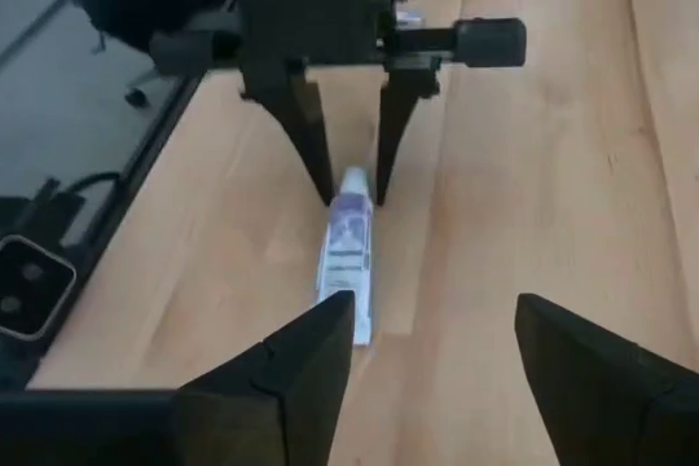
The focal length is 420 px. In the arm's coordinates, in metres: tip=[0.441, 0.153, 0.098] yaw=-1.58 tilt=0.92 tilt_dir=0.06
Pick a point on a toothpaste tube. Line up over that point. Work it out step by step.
Toothpaste tube: pixel (346, 260)
Spot straight below the gripper: (446, 394)
Offset right in the picture ≈ -0.050 m
Offset up in the picture ≈ 0.066 m
Picture right, in the arm's axes = (cos(yaw), sin(yaw)) = (cos(-1.58), sin(-1.58)) = (-0.009, -1.000)
Picture up, in the arm's axes = (-sin(yaw), cos(yaw)) = (1.000, -0.009)
Move = offset right × picture right + offset up × picture up = -0.050 × (-0.009, -1.000) + 0.066 × (1.000, -0.009) = (0.066, 0.049) m
New position = tip + move = (0.441, 0.153) + (0.066, 0.049) = (0.507, 0.202) m
Distance to move = √(0.066² + 0.049²) = 0.082 m
Lined up already (within 0.02 m)? 0.082 ≥ 0.02, so no
